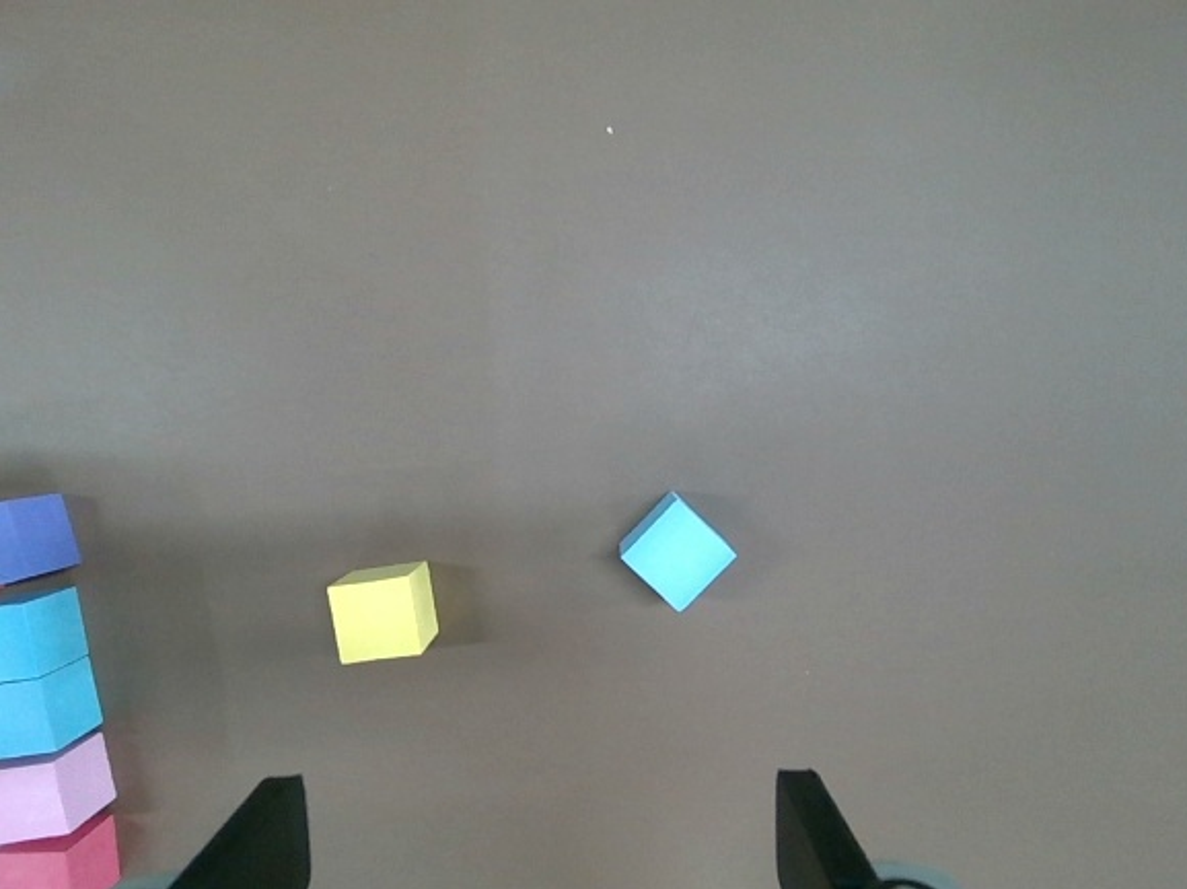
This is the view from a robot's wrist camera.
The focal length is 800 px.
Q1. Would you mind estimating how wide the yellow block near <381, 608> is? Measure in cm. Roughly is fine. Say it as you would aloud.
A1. Eight centimetres

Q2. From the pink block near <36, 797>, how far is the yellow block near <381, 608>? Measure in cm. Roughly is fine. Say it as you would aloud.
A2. Thirty-two centimetres

